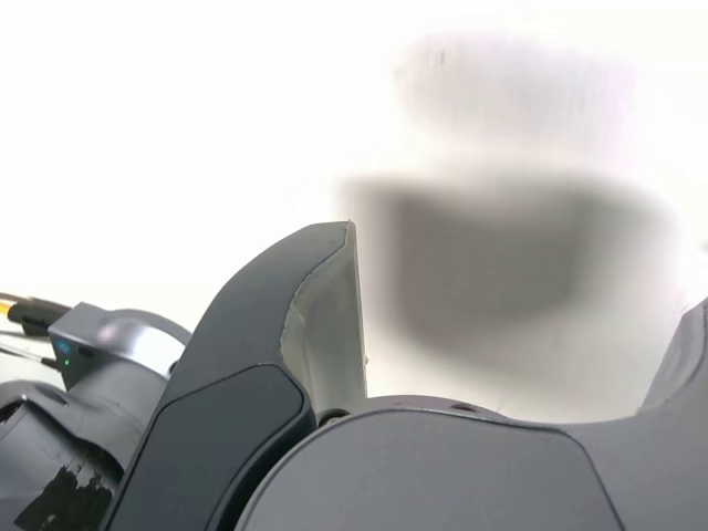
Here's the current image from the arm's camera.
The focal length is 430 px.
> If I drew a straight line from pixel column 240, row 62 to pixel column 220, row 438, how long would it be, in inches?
6.6 inches
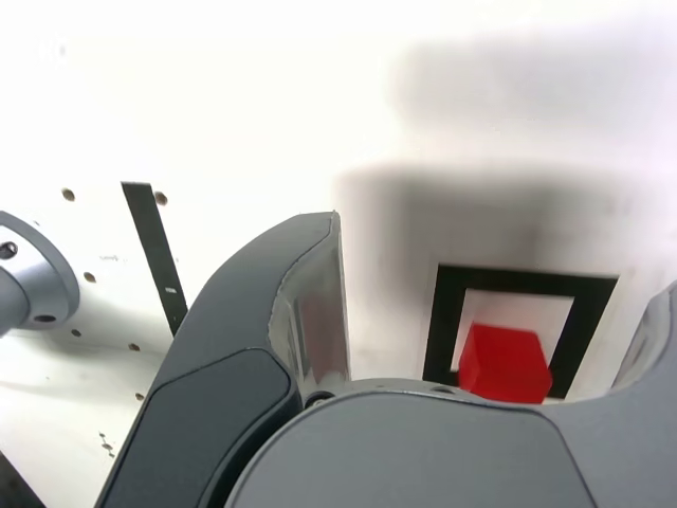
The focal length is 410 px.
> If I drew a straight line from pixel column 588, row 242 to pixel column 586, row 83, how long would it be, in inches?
3.3 inches
